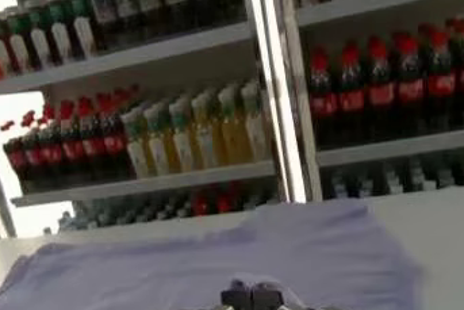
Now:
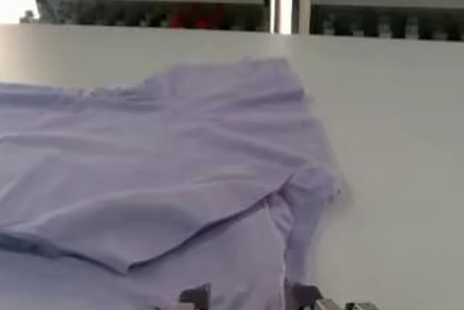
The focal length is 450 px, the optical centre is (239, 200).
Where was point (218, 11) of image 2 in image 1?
[235, 185]
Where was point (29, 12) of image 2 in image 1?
[66, 213]
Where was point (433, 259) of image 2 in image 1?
out of view
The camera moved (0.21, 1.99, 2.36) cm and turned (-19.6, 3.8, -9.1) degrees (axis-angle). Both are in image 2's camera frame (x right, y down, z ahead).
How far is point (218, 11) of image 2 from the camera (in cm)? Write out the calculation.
Match in image 1: (235, 185)
Lens distortion: small
With the camera's turn undone = (235, 185) rotated by (19.6, -3.8, 9.1) degrees = (219, 20)
Disparity in y = 20 - 11 = 9 px, too small to triangulate
Estimated depth ~ 129.7 cm
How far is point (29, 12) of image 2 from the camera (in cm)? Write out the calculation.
Match in image 1: (66, 213)
Lens distortion: small
With the camera's turn undone = (66, 213) rotated by (19.6, -3.8, 9.1) degrees = (32, 19)
Disparity in y = 19 - 12 = 7 px, too small to triangulate
Estimated depth ~ 148.0 cm
